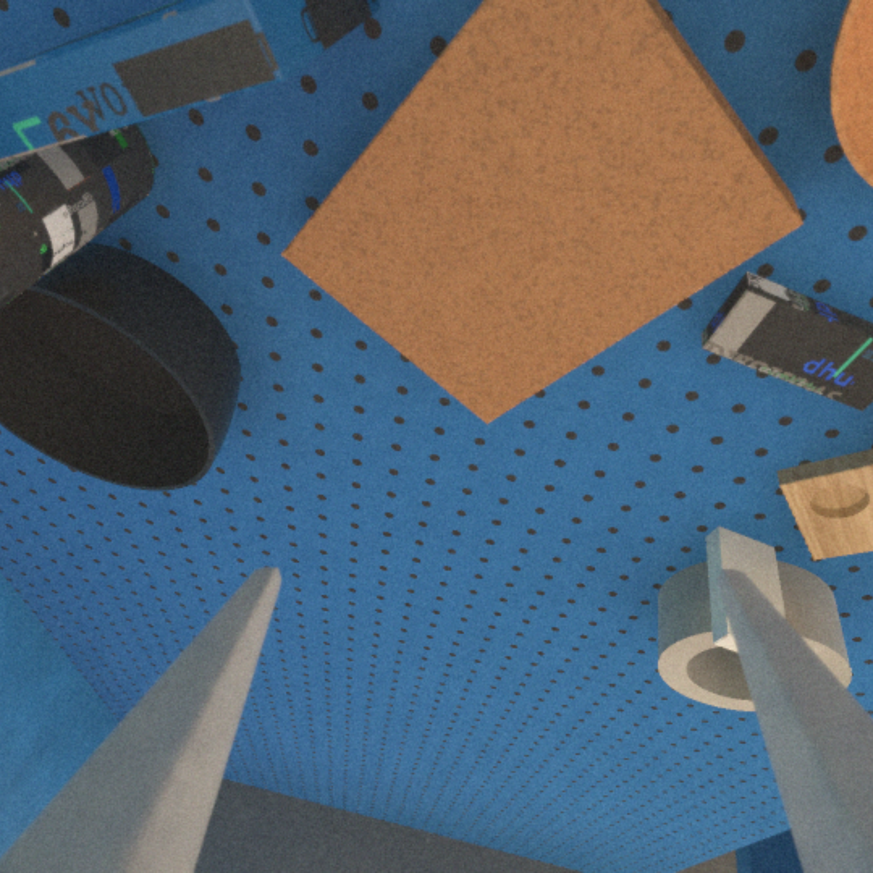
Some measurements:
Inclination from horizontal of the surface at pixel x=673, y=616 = 90 deg
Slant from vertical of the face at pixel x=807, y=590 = 0 deg
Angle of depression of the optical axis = 42 deg
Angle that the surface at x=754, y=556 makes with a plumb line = 0 deg
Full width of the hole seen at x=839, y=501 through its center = 1.1in
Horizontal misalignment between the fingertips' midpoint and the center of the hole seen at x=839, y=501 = 8.4in
